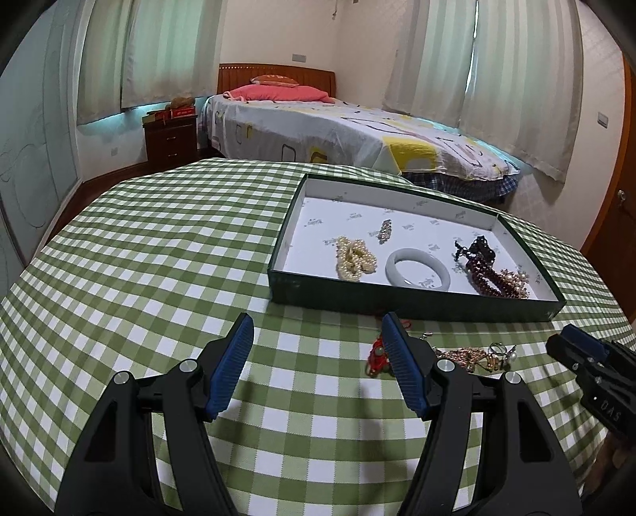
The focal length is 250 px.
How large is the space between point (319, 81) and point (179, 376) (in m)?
2.992

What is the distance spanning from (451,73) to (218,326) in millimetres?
2097

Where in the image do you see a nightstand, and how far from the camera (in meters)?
(170, 135), 1.523 meters

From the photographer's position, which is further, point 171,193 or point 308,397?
point 171,193

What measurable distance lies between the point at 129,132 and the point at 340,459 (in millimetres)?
2536

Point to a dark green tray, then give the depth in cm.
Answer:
(416, 307), 17.9 cm

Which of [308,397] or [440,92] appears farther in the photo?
[440,92]

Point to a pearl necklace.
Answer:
[356, 258]

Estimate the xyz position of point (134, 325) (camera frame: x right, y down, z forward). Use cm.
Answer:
(-14.6, 5.5, 14.8)

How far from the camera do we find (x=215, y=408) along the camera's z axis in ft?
0.203

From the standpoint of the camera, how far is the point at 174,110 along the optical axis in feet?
4.820

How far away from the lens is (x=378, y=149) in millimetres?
519

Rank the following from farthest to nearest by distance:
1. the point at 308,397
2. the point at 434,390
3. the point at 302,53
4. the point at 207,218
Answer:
the point at 302,53
the point at 207,218
the point at 308,397
the point at 434,390

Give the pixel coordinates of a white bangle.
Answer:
(416, 268)

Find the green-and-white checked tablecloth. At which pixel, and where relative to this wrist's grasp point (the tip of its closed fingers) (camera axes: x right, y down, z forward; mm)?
[158,258], offset (-163, -32, 82)

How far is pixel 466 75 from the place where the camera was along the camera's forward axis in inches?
47.29

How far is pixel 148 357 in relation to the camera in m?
0.132

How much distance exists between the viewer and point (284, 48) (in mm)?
1870

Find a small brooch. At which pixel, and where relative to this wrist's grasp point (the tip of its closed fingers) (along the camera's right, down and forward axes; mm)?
[384,232], offset (79, -63, 155)

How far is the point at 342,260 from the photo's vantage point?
21.8cm

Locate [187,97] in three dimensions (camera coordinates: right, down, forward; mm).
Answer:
(-1159, -1416, 1606)

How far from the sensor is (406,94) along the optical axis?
1.670m

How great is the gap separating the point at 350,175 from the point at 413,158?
25.4 centimetres
